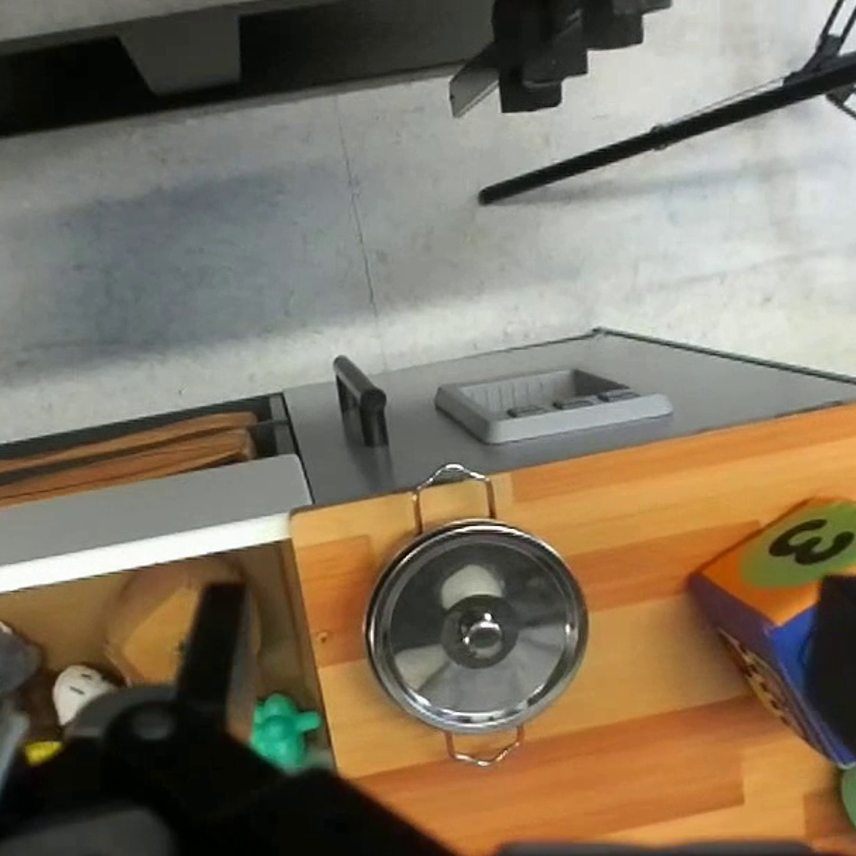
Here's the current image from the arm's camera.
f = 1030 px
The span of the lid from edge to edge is 10 centimetres.
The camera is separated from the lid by 47 centimetres.
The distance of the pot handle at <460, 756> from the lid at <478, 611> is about 8 centimetres.
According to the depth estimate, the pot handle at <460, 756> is 51 centimetres from the camera.
